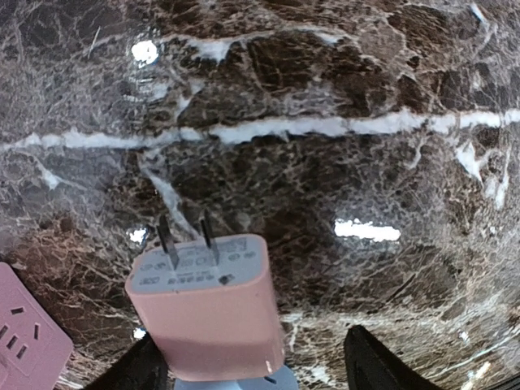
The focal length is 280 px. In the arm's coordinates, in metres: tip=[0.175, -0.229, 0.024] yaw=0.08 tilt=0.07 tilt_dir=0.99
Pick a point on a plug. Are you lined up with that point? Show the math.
Plug: pixel (201, 294)
Spot straight below the gripper: (259, 343)
Error right in the image ≈ -0.016 m
Error up in the image ≈ 0.035 m
Image right, in the arm's axes = (cos(yaw), sin(yaw)) = (cos(0.08), sin(0.08)) = (0.997, 0.080)
Image up, in the arm's axes = (-sin(yaw), cos(yaw)) = (-0.080, 0.997)
Move = error right * image right + error up * image up = -0.016 * (0.997, 0.080) + 0.035 * (-0.080, 0.997) = (-0.019, 0.034) m
New position = tip + move = (0.175, -0.229) + (-0.019, 0.034) = (0.156, -0.195) m
Length of the move = sqrt((-0.019)^2 + 0.034^2) = 0.039 m
Lined up (within 0.02 m)? 0.039 >= 0.02, so no
